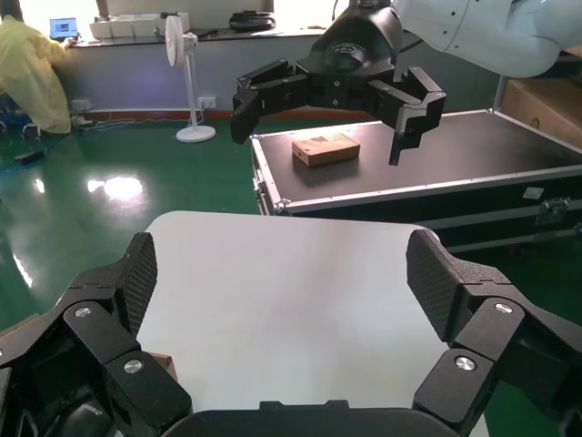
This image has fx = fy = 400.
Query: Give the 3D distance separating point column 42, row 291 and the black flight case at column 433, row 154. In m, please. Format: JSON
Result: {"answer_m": 1.73}
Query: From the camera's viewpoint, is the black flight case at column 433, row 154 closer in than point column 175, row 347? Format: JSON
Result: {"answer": false}
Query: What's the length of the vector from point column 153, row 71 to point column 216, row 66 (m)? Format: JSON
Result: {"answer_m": 0.58}
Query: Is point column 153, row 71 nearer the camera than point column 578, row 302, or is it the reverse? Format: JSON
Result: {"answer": "point column 578, row 302"}
